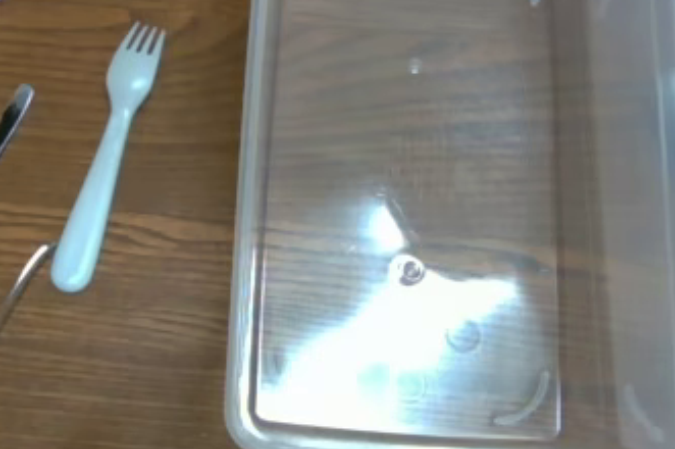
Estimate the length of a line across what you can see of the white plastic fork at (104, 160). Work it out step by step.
True span ≈ 16.1 cm
Opposite edges: (63, 291), (147, 24)
Apparent span = √((147 - 63)² + (291 - 24)²) = 280 px
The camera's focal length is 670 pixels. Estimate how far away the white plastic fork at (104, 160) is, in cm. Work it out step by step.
Distance from the camera = focal length · true span / apparent span = 670 · 16.1 / 280 = 38.5 cm
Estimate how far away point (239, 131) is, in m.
0.370
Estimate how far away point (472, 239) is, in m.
0.360
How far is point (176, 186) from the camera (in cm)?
36.0
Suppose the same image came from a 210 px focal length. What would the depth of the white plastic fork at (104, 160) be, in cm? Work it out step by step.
Distance from the camera = focal length · true span / apparent span = 210 · 16.1 / 280 = 12.1 cm
